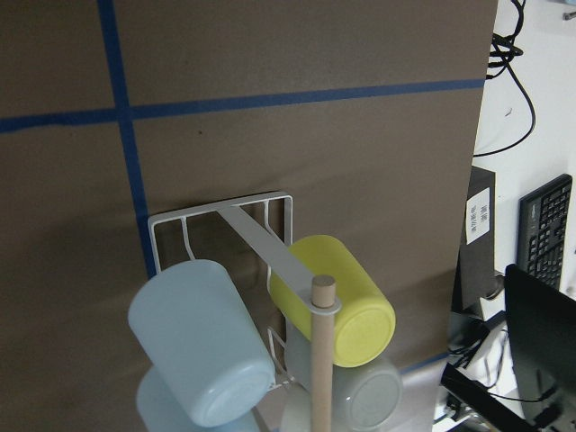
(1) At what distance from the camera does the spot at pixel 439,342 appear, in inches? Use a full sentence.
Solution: The distance from the camera to the spot at pixel 439,342 is 24.9 inches.
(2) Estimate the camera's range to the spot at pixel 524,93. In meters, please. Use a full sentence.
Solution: The distance between the lens and the spot at pixel 524,93 is 0.677 meters.
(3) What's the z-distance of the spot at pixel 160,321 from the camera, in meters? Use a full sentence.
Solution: Seen from the camera, the spot at pixel 160,321 lies at a depth of 0.261 meters.
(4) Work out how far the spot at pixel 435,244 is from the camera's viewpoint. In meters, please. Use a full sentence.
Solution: Along the camera's viewing axis, the spot at pixel 435,244 is 0.545 meters out.
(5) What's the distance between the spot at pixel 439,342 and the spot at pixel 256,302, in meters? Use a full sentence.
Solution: The vector from the spot at pixel 439,342 to the spot at pixel 256,302 has a length of 0.346 meters.
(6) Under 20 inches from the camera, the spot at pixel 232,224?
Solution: yes
